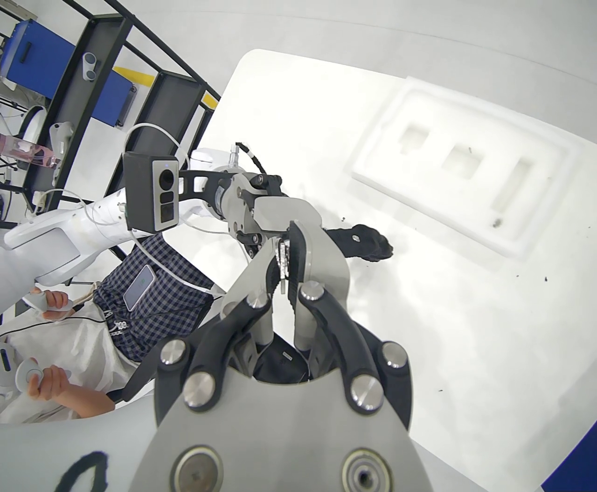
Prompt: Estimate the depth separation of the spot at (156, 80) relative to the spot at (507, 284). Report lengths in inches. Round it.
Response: The spot at (156, 80) is farther by 28 inches.

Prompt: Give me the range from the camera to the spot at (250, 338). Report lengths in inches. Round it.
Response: It's roughly 3 inches from the lens.

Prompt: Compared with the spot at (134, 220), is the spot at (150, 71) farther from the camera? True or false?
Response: true

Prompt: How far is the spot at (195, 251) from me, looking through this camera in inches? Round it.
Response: That's 24 inches.

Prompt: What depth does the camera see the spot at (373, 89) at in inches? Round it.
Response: Roughly 18 inches.

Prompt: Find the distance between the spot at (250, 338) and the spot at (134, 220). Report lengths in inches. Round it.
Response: Best guess: 7 inches.

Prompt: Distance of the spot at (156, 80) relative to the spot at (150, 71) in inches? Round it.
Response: Roughly 40 inches.

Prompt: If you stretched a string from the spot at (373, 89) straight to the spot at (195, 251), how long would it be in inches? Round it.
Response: roughly 23 inches

